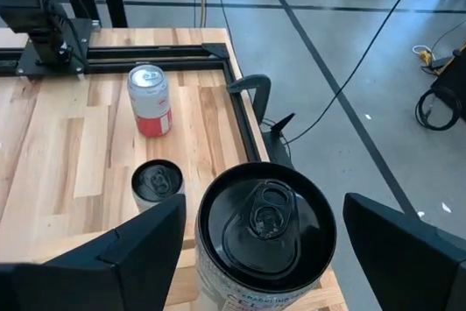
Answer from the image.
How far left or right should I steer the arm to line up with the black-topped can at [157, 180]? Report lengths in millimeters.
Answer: The left-right offset of the black-topped can at [157, 180] with respect to the end effector is 103 mm left.
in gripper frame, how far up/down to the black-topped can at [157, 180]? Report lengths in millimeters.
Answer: The gripper's vertical error to the black-topped can at [157, 180], expressed in its own frame, is 80 mm down.
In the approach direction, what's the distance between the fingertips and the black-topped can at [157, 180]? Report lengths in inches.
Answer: Ignoring sideways offset, the black-topped can at [157, 180] is ahead of the fingertips along the tool axis by 7.2 in.
